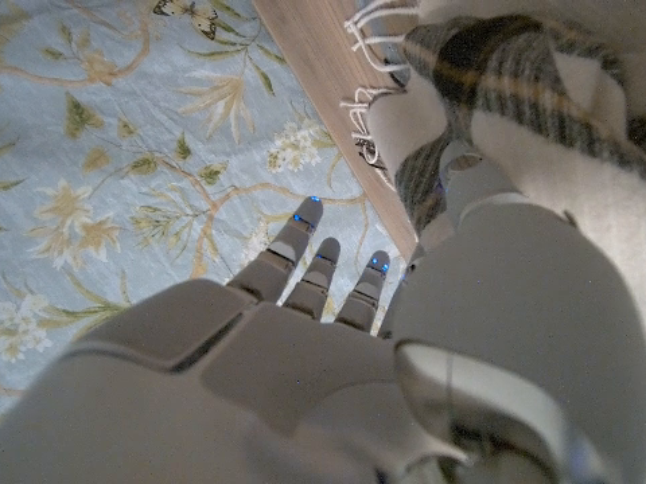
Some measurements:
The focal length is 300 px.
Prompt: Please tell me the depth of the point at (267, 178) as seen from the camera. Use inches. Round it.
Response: The point at (267, 178) sits about 19 inches away.

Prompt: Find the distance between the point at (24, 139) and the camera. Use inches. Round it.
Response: About 18 inches from the camera.

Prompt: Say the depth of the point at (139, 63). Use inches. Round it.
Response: Close to 19 inches.

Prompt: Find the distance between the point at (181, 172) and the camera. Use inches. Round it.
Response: I'd estimate 19 inches.

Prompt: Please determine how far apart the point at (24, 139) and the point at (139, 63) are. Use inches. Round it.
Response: Somewhere around 7 inches.

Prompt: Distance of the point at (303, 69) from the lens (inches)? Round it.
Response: 17 inches, roughly.

